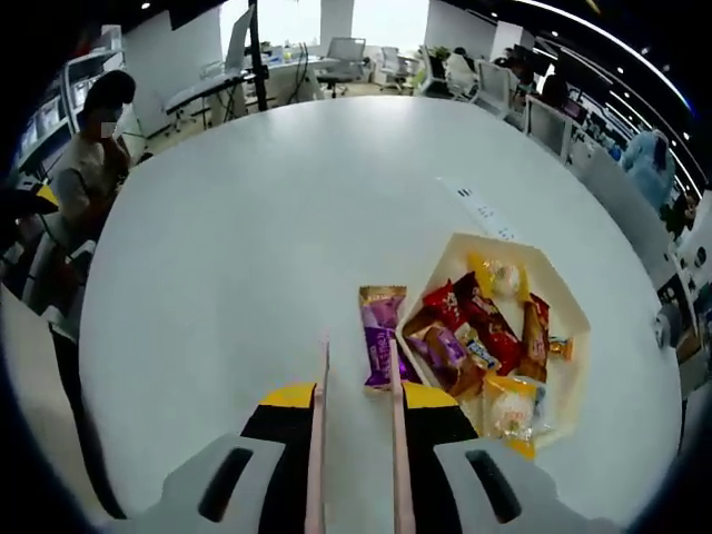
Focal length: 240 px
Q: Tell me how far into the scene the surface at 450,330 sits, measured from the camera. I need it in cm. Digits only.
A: 15.3
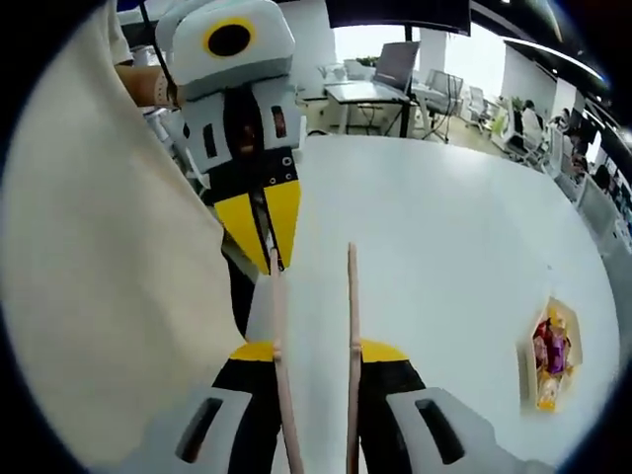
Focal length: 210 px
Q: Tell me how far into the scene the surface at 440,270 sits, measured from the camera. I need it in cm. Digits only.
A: 27.2
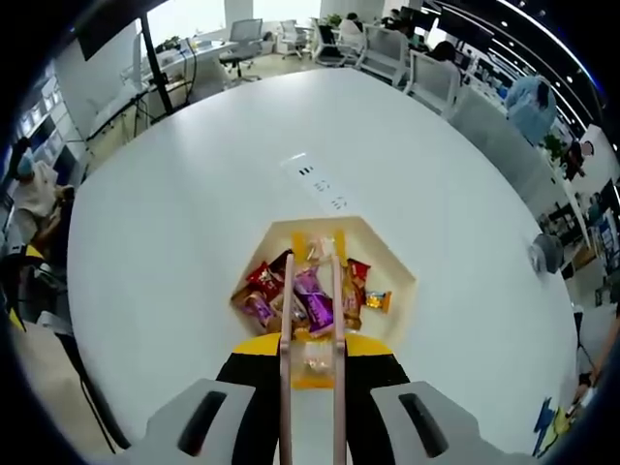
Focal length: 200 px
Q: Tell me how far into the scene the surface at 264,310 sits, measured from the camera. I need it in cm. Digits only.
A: 20.0
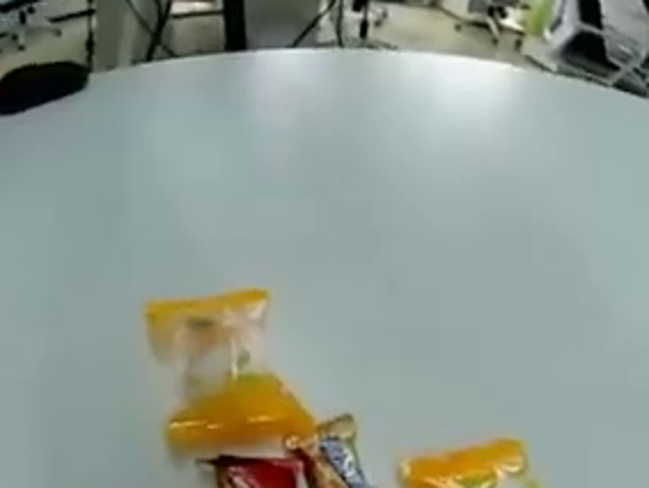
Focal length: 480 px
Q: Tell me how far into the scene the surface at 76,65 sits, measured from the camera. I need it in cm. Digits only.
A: 40.7
